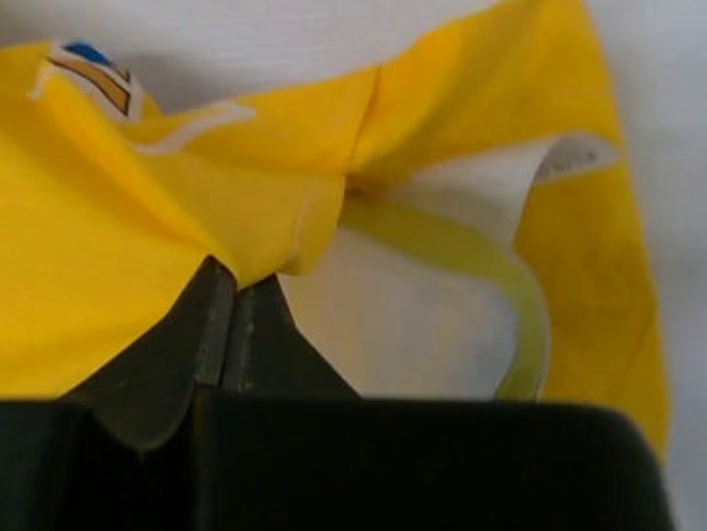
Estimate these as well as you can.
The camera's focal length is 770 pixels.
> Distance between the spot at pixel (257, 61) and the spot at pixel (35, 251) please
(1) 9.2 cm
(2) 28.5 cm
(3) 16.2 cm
3
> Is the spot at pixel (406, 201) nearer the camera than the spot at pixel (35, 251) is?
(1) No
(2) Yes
1
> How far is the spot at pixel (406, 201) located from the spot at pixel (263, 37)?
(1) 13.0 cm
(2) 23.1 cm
1
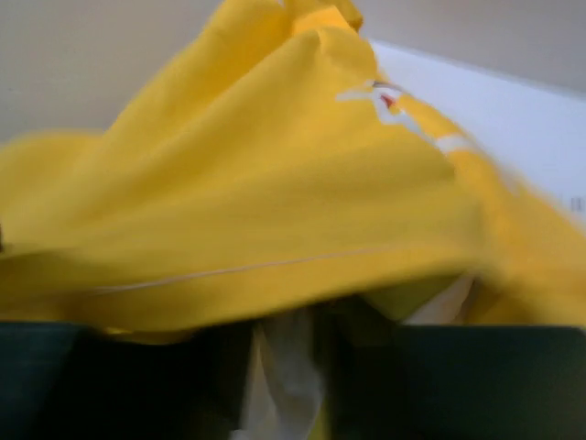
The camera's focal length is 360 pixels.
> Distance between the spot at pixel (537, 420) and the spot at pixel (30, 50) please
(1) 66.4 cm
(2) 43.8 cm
1
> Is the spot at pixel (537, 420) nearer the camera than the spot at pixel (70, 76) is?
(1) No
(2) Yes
2
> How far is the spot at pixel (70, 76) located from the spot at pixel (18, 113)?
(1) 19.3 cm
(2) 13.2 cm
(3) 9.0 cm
3
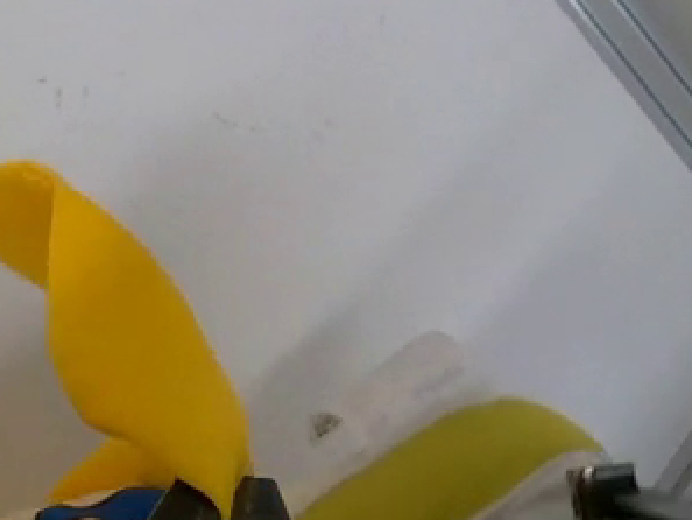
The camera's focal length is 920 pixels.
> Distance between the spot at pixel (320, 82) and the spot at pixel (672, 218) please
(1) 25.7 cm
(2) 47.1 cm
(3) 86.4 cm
1
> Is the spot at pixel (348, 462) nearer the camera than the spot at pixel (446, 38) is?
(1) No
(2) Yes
2
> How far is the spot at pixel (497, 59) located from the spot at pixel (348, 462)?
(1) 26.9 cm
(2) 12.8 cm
1
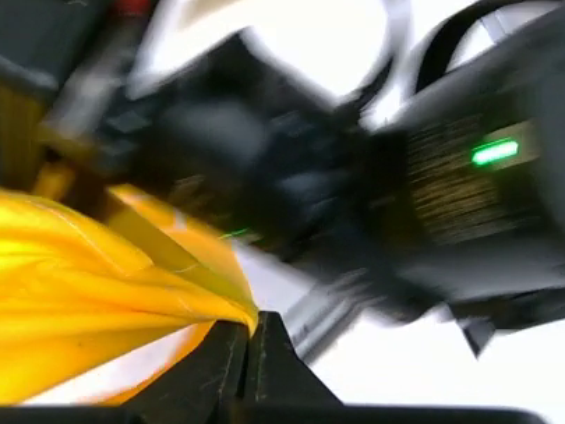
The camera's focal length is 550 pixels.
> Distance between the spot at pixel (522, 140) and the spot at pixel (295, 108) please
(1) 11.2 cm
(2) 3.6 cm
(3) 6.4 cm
3
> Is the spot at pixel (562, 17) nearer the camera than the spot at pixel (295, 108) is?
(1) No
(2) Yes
2
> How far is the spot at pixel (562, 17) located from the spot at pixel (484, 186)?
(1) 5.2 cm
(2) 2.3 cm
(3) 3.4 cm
3
